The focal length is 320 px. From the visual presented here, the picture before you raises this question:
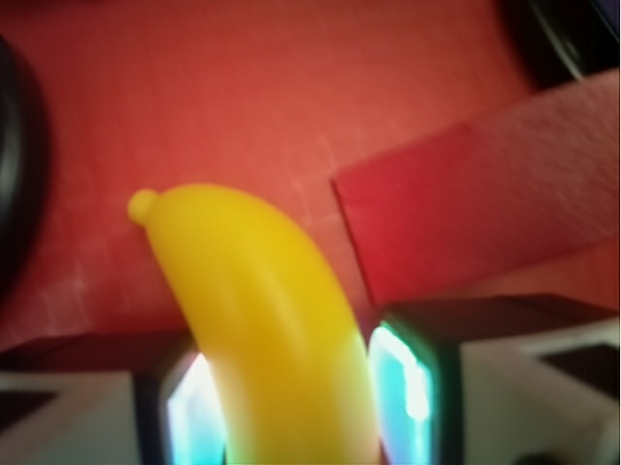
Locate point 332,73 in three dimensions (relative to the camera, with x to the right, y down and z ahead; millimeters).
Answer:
(9, -42, 80)

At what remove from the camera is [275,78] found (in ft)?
0.257

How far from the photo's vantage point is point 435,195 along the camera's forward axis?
0.072 meters

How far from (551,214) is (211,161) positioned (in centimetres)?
7.7

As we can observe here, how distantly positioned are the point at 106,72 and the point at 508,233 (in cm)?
10.2

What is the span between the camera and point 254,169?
2.99 inches

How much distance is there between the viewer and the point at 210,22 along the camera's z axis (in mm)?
78

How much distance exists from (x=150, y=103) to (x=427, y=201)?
0.069 m

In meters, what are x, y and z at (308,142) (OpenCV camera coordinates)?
(0.003, -0.023, 0.078)

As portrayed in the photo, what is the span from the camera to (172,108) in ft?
0.247

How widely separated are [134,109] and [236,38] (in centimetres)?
3.1

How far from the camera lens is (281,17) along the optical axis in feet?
0.263

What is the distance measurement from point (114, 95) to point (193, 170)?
0.088 ft

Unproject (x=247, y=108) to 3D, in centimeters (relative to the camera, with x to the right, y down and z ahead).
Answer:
(-1.1, -3.1, 7.7)

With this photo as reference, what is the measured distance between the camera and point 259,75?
0.078 meters

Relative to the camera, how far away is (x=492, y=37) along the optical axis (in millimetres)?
84

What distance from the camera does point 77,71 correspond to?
74mm
